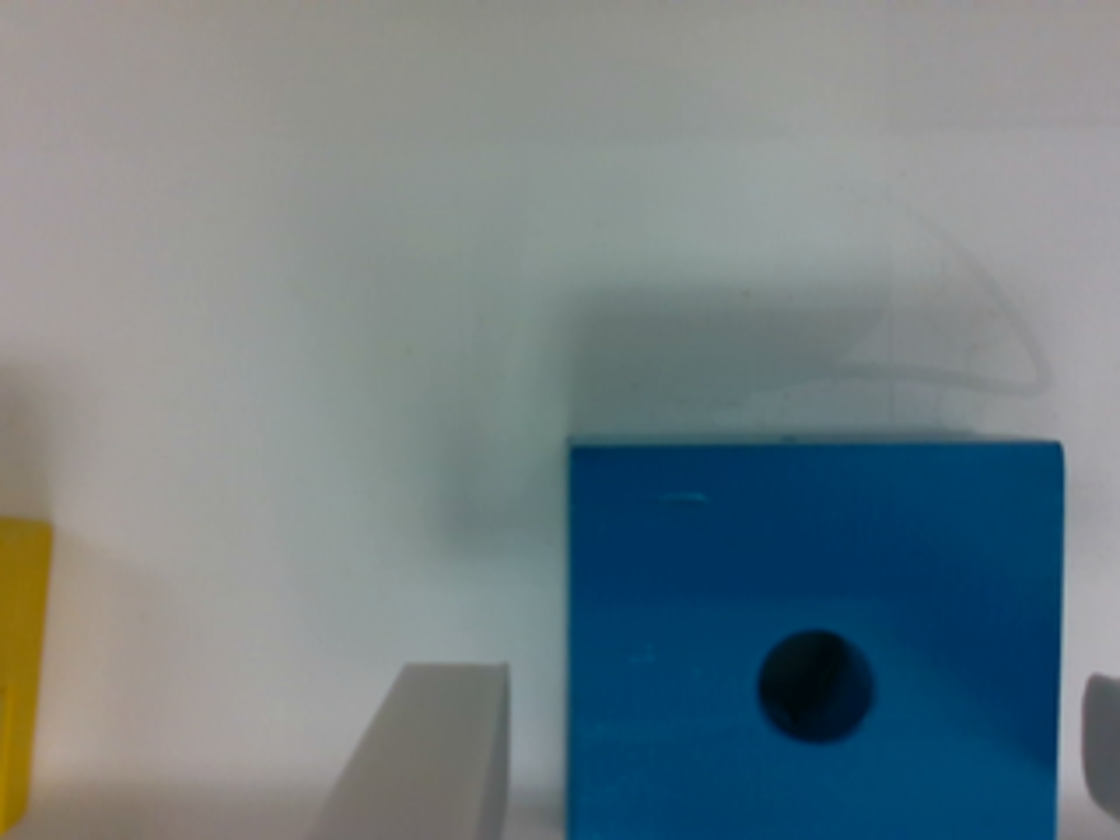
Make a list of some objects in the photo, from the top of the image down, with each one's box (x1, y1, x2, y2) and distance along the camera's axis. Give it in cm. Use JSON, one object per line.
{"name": "blue block", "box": [567, 441, 1064, 840], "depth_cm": 15.3}
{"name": "yellow block", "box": [0, 518, 52, 833], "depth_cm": 16.9}

